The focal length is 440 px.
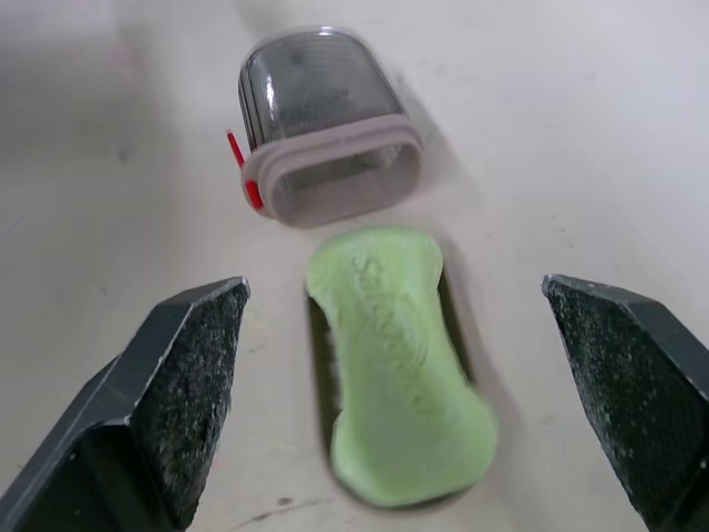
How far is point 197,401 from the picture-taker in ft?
0.239

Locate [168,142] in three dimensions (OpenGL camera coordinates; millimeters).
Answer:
(-93, 62, -214)

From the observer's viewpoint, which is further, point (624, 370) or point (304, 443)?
point (304, 443)

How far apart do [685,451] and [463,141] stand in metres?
0.180

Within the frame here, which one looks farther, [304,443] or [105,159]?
[105,159]

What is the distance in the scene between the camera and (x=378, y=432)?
12.8 cm

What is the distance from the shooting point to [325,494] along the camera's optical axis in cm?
13.7

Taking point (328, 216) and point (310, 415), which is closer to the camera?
point (310, 415)

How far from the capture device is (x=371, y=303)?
14.5 cm

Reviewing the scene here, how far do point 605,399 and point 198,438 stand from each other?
74 mm

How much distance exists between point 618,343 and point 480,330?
9.0 cm

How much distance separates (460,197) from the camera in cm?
19.9

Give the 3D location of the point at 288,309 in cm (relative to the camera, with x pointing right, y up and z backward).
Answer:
(-2.7, -1.7, -17.0)

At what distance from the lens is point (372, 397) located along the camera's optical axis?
13.3cm

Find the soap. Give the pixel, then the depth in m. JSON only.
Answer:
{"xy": [399, 359], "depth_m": 0.135}

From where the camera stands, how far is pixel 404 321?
14.1 cm

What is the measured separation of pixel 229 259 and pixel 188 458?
4.75 inches

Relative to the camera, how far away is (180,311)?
73mm
